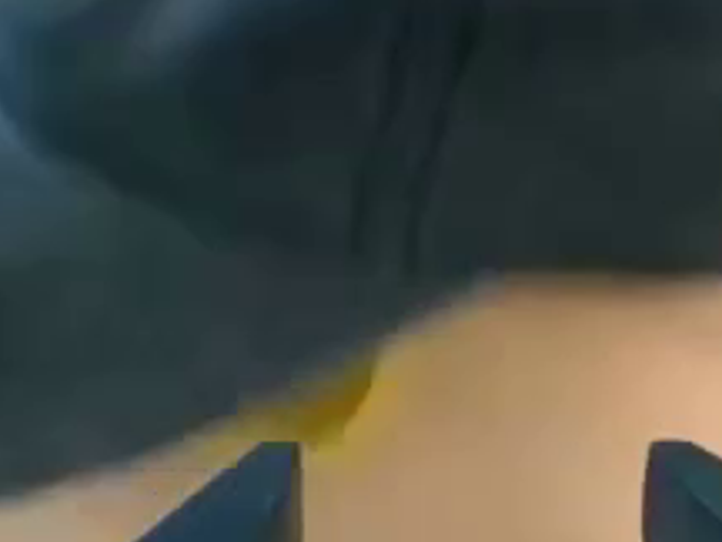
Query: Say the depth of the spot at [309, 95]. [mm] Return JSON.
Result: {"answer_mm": 117}
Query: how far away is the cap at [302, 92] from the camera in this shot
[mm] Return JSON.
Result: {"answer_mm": 117}
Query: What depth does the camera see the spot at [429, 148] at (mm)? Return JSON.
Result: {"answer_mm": 119}
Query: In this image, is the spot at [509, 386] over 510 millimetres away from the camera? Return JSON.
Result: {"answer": false}
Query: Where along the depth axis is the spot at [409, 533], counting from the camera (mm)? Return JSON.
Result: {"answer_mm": 243}
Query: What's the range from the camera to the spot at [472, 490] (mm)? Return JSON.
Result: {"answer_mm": 244}
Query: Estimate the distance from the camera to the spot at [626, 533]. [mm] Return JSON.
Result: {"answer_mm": 237}
